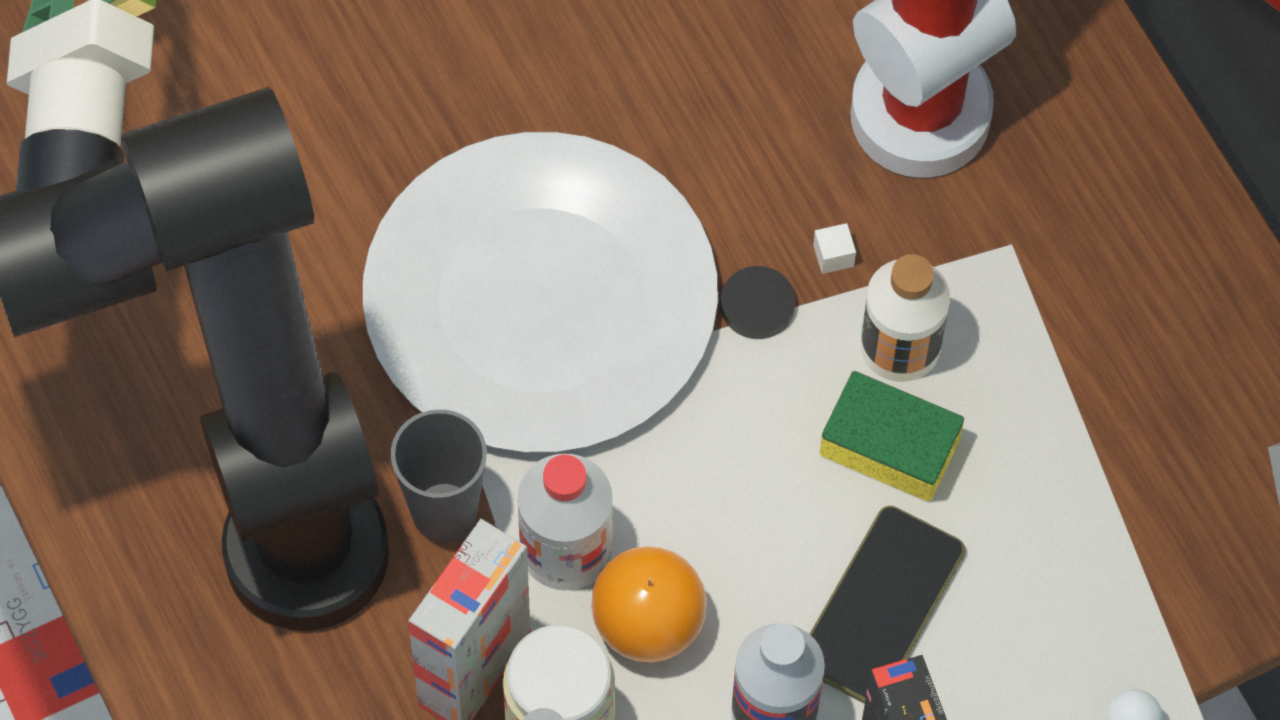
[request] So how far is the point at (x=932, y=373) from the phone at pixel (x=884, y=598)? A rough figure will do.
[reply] I'd say 0.2 meters.
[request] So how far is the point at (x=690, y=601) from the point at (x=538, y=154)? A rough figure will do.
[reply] Around 0.4 meters.
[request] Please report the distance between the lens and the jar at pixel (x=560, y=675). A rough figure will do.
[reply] About 2.7 meters.
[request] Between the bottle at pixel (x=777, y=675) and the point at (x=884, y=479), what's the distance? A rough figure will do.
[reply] About 0.2 meters.
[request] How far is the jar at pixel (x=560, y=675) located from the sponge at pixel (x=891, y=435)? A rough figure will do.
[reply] It's about 0.3 meters.
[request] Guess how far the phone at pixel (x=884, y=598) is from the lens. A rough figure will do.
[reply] Roughly 2.8 meters from the viewpoint.
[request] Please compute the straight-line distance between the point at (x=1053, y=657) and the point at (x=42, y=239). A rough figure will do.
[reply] ~0.8 meters
